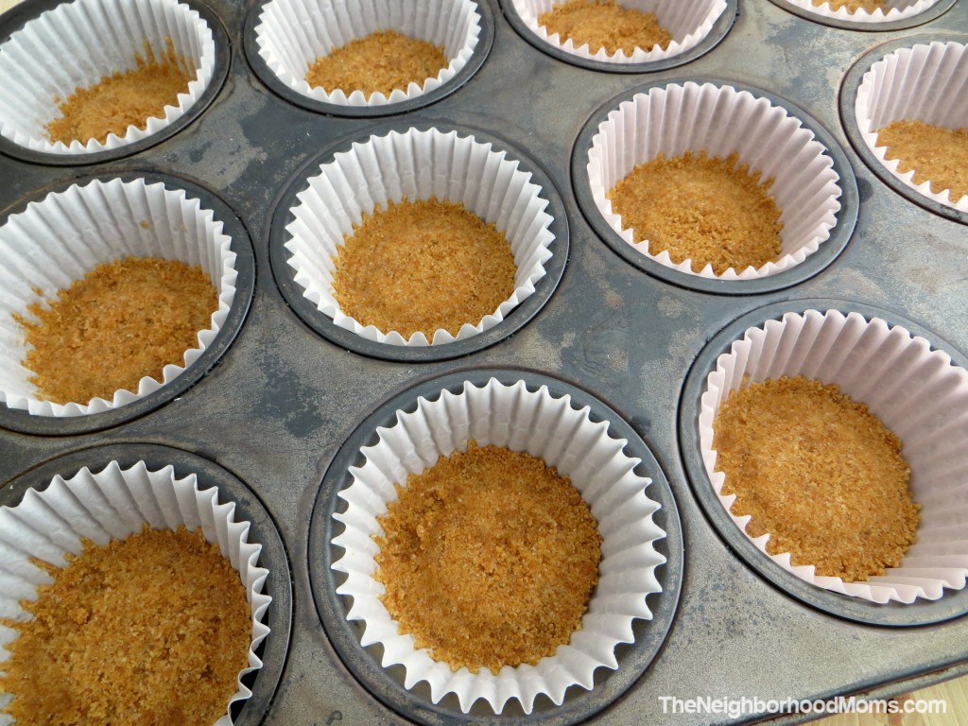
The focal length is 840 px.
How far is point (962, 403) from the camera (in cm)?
17.8
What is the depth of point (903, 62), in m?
0.219
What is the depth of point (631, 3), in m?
0.252
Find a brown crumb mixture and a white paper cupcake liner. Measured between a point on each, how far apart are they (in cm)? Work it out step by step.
Brown crumb mixture: at (489, 558), depth ~ 17.3 cm
White paper cupcake liner: at (557, 451), depth ~ 18.1 cm
Difference in the image plane ~ 2.6 cm
Depth difference = 18.1 - 17.3 = 0.8 cm
Straight-line distance = sqrt(difference in the image plane**2 + depth difference**2) = sqrt(2.6**2 + 0.8**2) = 2.7 cm
